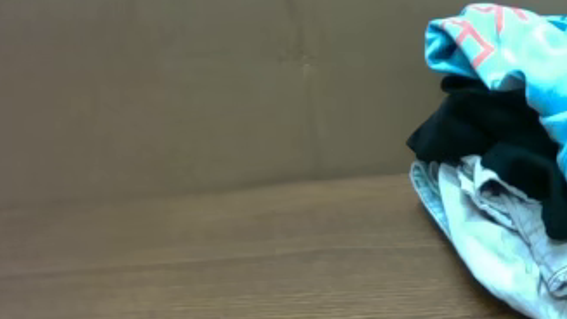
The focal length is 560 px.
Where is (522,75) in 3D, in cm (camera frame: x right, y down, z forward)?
(15.6, -5.6, 35.0)

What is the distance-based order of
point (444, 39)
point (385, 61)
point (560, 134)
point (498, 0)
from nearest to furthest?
point (560, 134), point (444, 39), point (498, 0), point (385, 61)

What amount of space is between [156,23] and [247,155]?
168 mm

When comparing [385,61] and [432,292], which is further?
[385,61]

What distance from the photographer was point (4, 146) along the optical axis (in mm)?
717

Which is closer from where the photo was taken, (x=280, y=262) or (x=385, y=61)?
(x=280, y=262)

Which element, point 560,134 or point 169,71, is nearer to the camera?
point 560,134

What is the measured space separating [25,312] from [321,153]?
0.322 meters

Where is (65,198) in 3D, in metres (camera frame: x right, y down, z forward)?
(-0.260, 0.049, 0.736)

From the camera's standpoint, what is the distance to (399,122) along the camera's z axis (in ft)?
1.999

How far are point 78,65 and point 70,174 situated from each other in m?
0.142

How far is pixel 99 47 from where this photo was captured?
63.5 centimetres

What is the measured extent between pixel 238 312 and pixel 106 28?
0.342 metres

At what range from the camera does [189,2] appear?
0.594 meters

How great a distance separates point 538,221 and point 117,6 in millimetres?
465

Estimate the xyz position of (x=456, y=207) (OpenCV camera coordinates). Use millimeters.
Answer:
(130, 36, 407)

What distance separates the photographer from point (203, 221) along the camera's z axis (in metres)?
0.614

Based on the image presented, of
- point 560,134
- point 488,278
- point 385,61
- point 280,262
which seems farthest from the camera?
point 385,61

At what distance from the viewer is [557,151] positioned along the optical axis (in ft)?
1.116

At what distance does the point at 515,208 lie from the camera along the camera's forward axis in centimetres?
36.5

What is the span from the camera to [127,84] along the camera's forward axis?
2.127 feet

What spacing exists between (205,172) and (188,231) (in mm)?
106

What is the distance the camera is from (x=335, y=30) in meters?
0.580
